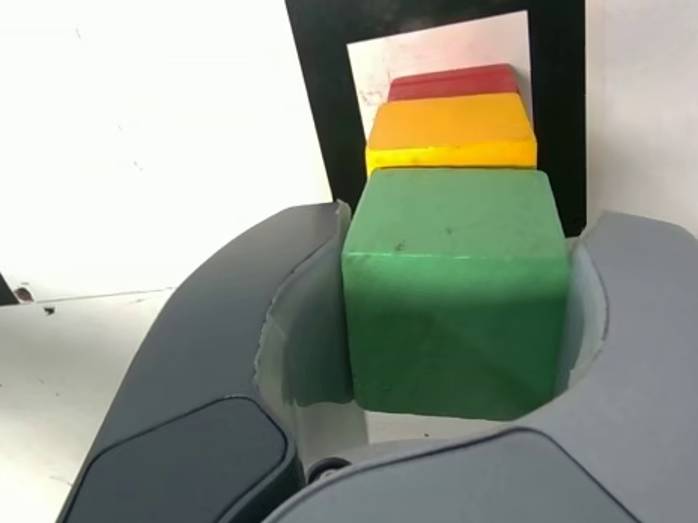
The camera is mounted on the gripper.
<question>For this image, determine the depth of the point at [524, 184].
A. 21.3cm
B. 12.3cm</question>
<answer>B</answer>
<question>What depth would a depth sensor at the camera report for the point at [83, 442]?
A. 10.8cm
B. 19.2cm
C. 34.4cm
D. 61.4cm</question>
<answer>C</answer>
<question>Tell me the distance from the viewpoint to the point at [474, 164].
A. 9.5cm
B. 19.3cm
C. 13.5cm</question>
<answer>C</answer>
<question>Tell me the distance from the camera to the point at [444, 114].
A. 42.5cm
B. 15.4cm
C. 21.6cm
D. 30.3cm</question>
<answer>B</answer>
<question>For this image, determine the depth of the point at [500, 284].
A. 6.0cm
B. 10.1cm
C. 16.9cm</question>
<answer>B</answer>
<question>How far are the point at [78, 75] and the point at [474, 164] from each other?
A. 16.7cm
B. 37.6cm
C. 25.1cm</question>
<answer>A</answer>
